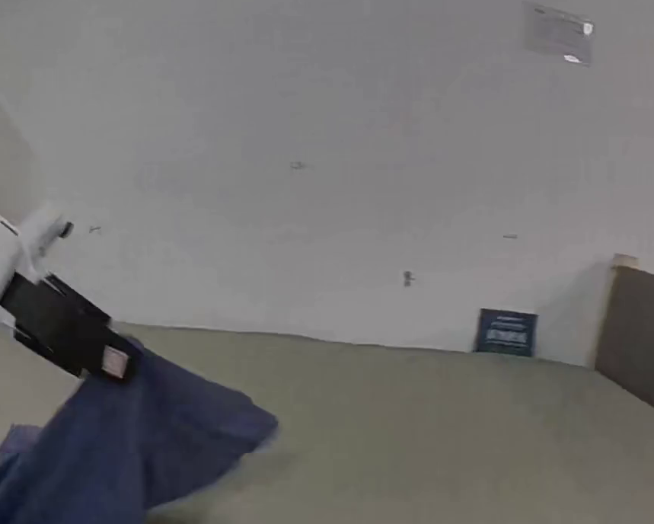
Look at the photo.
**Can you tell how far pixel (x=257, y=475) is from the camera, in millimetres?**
That's 533 millimetres.

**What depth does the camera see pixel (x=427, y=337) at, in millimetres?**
Around 1196 millimetres.

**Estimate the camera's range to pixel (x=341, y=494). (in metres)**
The camera is 0.50 metres from pixel (x=341, y=494).

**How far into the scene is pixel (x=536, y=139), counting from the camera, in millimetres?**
Looks like 1101 millimetres.

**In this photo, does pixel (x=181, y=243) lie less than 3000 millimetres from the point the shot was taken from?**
Yes.

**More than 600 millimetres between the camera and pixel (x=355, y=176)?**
Yes.

